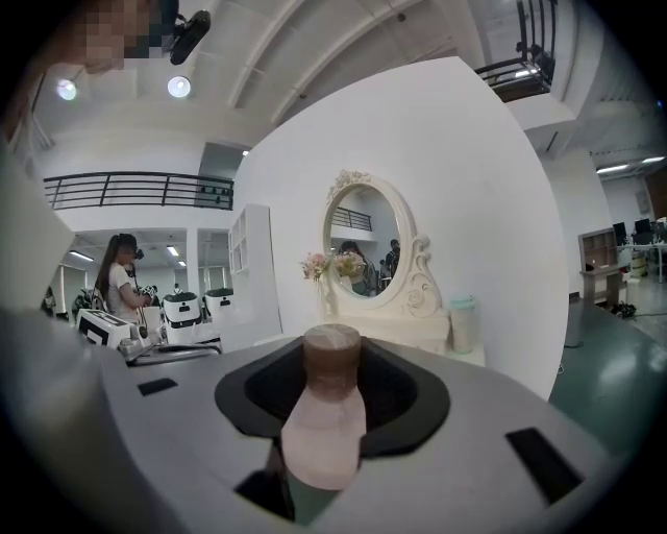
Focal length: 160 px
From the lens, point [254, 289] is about 138 centimeters away.
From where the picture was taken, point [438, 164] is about 49 centimeters away.
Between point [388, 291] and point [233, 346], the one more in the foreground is point [388, 291].
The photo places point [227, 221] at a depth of 313 centimeters.
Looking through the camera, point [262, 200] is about 177 centimeters away.
